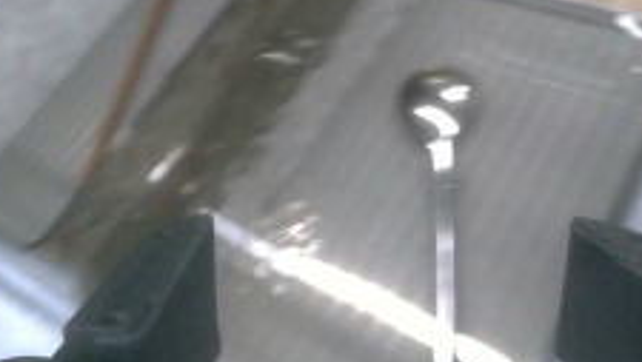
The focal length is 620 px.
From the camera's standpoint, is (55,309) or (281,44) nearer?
(281,44)

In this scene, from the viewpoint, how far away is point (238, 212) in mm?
290

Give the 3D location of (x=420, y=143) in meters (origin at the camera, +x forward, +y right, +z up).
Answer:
(0.304, 0.049, 0.018)

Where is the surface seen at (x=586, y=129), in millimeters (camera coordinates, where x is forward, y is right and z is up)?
(287, 124, 24)

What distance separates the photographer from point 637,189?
0.27m

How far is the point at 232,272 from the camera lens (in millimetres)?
292

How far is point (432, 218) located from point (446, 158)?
0.108 feet

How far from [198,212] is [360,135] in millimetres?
97

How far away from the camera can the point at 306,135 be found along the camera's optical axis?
1.031ft

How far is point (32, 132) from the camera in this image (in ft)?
1.23

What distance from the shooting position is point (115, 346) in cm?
6.5

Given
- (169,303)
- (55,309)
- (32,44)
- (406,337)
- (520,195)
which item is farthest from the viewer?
(32,44)

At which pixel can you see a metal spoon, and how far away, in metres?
(437, 229), 0.278 metres

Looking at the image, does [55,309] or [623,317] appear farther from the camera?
[55,309]

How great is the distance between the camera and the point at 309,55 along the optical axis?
289mm

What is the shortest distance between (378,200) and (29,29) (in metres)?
0.23

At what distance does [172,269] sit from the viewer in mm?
82

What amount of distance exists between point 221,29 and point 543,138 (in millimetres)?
155
